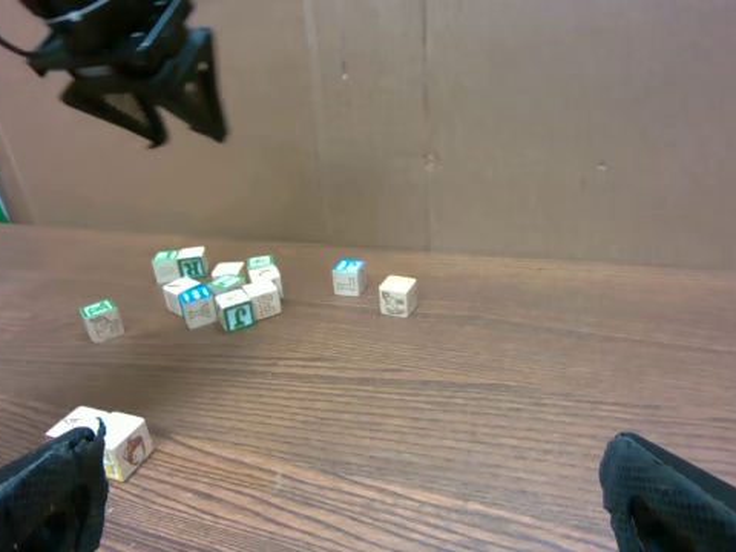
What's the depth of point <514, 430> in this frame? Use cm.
35.2

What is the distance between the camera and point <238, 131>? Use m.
0.680

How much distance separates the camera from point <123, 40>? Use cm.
29.7

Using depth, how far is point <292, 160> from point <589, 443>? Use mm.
497

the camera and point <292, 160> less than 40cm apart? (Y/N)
N

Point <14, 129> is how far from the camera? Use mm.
848

